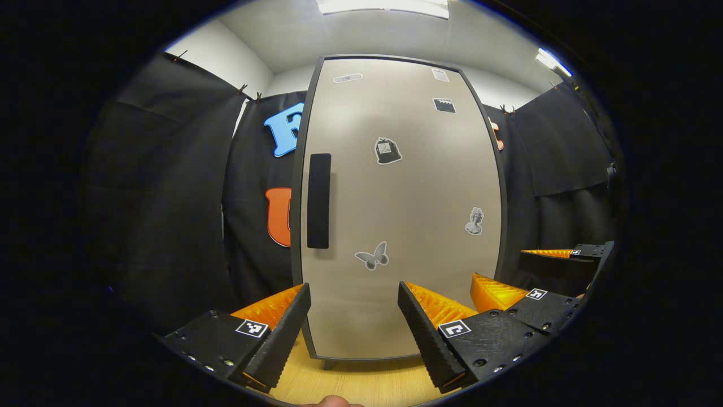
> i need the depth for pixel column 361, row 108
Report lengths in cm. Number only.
28.4
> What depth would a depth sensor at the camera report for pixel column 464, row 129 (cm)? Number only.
27.7
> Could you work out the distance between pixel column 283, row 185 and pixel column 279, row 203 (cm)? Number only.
10.3
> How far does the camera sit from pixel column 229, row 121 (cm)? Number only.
75.9
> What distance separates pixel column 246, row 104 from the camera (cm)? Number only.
87.6
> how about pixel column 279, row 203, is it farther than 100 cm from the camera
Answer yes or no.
No.
